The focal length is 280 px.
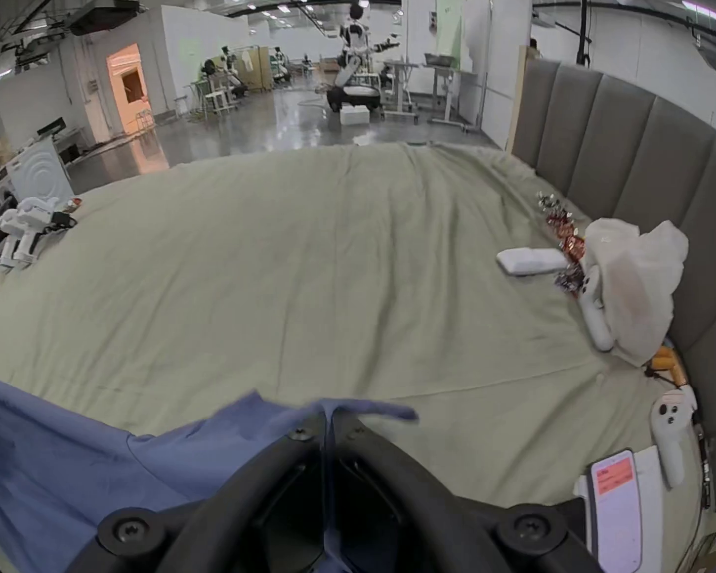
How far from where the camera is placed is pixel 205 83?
168.84 inches

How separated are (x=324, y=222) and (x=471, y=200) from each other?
0.306m

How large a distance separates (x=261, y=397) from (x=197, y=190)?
1.953ft

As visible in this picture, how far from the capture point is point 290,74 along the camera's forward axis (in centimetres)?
516.1

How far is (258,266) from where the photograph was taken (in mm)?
399

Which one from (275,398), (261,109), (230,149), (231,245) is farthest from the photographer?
(261,109)

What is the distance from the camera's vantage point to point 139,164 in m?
2.730

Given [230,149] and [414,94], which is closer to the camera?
[230,149]

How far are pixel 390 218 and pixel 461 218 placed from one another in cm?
13.3

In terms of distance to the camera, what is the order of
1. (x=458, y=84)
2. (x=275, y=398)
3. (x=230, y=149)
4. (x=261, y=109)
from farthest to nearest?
(x=261, y=109), (x=458, y=84), (x=230, y=149), (x=275, y=398)

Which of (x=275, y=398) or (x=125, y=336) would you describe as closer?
(x=275, y=398)

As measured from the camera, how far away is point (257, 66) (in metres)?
4.847

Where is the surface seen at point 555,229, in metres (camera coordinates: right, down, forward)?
(0.403, -0.117, 0.477)

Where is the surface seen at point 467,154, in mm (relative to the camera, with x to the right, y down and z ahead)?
(326, -386, 730)

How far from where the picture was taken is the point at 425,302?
0.352 m

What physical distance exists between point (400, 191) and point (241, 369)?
18.20 inches

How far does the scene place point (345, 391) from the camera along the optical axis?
0.269 m

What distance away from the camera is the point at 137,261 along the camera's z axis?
0.413m

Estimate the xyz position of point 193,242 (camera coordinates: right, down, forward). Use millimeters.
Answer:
(-296, -81, 446)

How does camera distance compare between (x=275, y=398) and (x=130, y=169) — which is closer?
(x=275, y=398)

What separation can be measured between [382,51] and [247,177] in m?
3.582

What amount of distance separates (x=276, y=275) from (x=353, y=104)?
3.596 m

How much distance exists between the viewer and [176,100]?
4.475 meters
